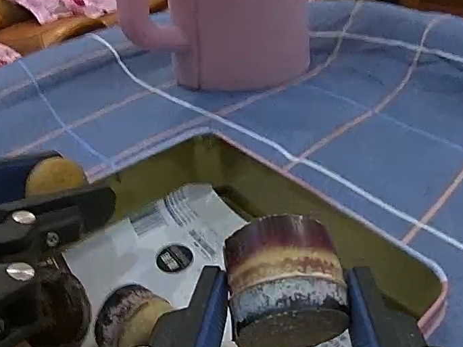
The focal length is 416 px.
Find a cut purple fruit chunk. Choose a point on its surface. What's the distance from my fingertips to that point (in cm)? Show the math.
Where the fingertips would meet: pixel (286, 284), depth ~ 12.9 cm
Cut purple fruit chunk: pixel (286, 291), depth ~ 10.2 cm
Forward = object depth - fingertip depth = 10.2 - 12.9 = -2.7 cm
Right of the fingertips ~ 0.0 cm
Down from the fingertips ~ -0.6 cm
Total distance = sqrt(forward**2 + right**2 + down**2) = sqrt((-2.7)**2 + 0.0**2 + (-0.6)**2) = 2.8 cm
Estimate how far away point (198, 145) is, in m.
0.217
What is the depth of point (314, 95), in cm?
34.9
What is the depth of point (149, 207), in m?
0.216
